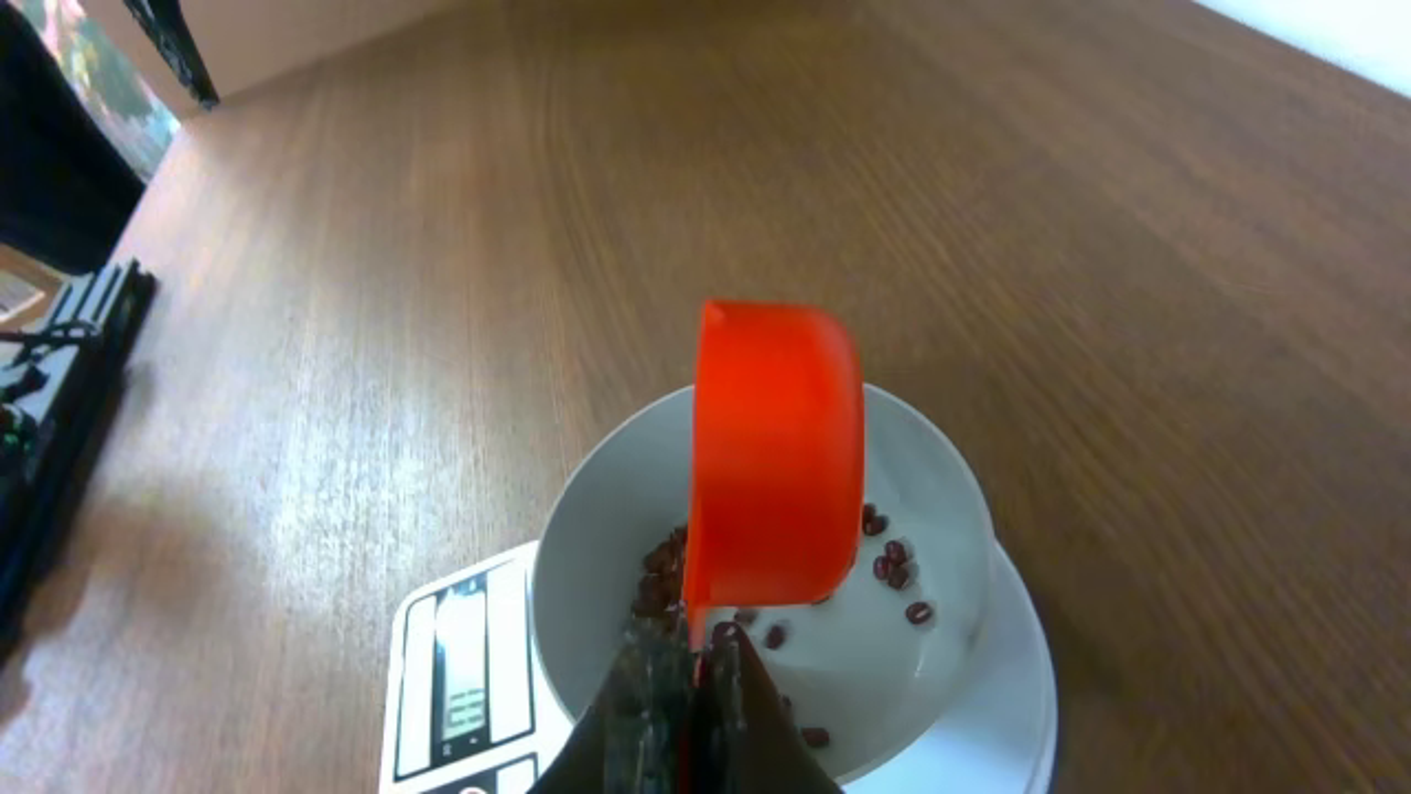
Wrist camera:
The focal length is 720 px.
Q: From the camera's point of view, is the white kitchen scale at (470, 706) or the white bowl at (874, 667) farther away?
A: the white kitchen scale
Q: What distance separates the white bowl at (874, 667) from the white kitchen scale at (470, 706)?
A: 0.141 meters
